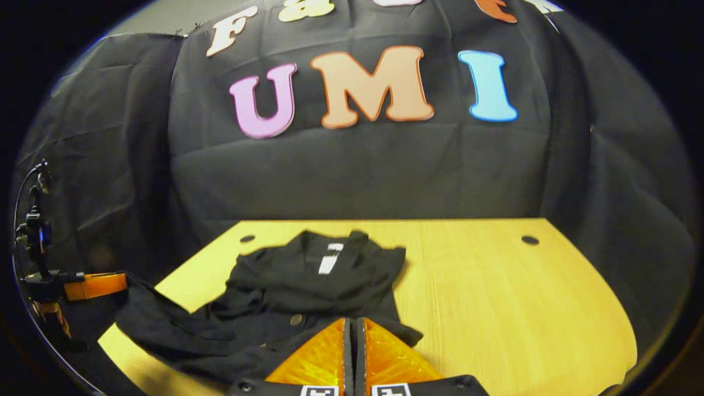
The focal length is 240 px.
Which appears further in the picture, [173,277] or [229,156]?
[229,156]

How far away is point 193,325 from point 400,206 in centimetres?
70.4

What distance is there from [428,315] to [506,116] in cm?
70.1

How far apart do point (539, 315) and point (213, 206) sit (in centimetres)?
118.8

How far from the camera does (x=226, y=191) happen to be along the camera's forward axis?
0.913 meters

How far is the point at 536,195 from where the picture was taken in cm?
65.5

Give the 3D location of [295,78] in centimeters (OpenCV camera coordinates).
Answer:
(-18.5, -48.3, 71.6)

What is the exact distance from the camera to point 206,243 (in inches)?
40.97

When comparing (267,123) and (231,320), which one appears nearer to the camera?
(231,320)

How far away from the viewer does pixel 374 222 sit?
0.766 m

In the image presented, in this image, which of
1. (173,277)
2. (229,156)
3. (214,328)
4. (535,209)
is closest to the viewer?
(214,328)

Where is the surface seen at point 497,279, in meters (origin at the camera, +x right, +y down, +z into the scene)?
(0.291, 0.166, 0.380)

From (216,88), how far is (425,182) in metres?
0.921

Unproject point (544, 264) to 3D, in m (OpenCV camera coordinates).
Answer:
(0.445, 0.142, 0.389)

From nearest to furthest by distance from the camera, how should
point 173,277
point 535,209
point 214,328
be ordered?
point 214,328
point 173,277
point 535,209

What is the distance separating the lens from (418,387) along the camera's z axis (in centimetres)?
5.1

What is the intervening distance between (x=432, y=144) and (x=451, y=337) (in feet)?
2.018

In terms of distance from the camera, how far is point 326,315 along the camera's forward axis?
33.8 cm

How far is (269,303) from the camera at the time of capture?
0.364m

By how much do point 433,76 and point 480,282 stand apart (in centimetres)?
66.7

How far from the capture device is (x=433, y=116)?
67.4 cm

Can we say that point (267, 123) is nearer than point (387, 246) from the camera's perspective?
No

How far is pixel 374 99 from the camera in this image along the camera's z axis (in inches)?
27.40
